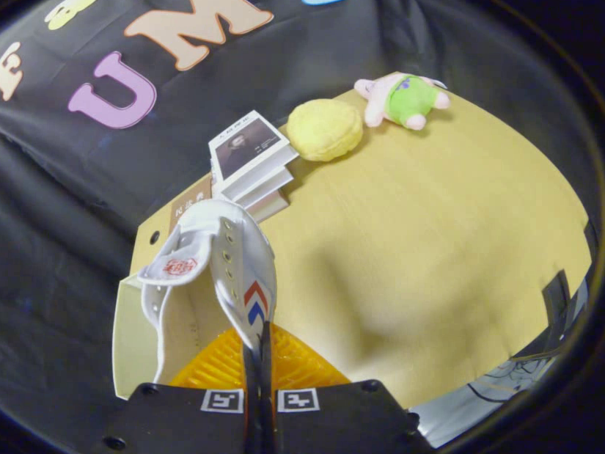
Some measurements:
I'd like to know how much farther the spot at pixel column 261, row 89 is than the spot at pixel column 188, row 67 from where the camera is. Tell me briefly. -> Looks like 139 mm.
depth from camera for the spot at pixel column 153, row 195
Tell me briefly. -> Maybe 872 mm.
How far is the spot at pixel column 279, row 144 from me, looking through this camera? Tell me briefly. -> Close to 428 mm.
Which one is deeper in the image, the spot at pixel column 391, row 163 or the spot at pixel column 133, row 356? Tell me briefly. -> The spot at pixel column 391, row 163 is further.
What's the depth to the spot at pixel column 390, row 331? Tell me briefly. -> About 289 mm.
